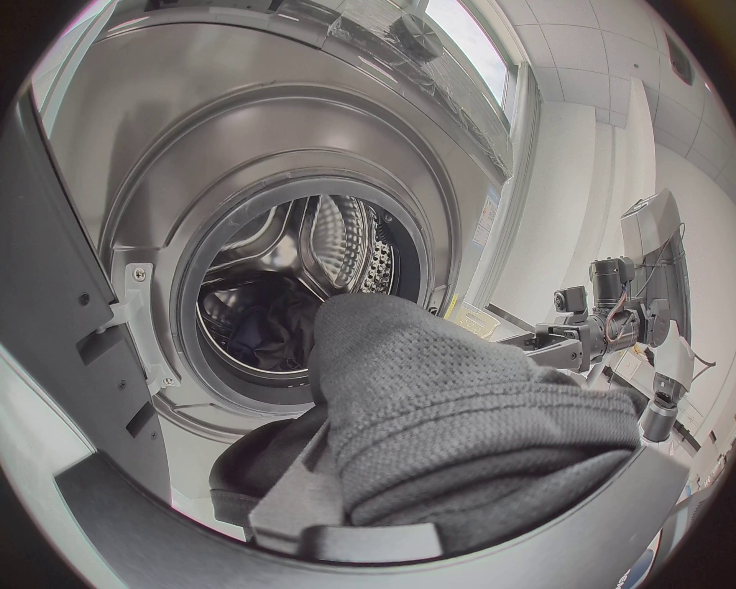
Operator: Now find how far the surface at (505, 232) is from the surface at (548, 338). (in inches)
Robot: about 77.9 inches
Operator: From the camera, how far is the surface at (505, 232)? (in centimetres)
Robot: about 168.6 centimetres
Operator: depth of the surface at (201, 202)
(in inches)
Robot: about 4.3 inches
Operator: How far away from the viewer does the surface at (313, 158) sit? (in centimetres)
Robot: about 13.9 centimetres
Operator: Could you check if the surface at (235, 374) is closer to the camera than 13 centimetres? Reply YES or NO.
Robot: NO
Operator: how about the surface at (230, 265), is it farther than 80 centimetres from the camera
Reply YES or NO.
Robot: NO
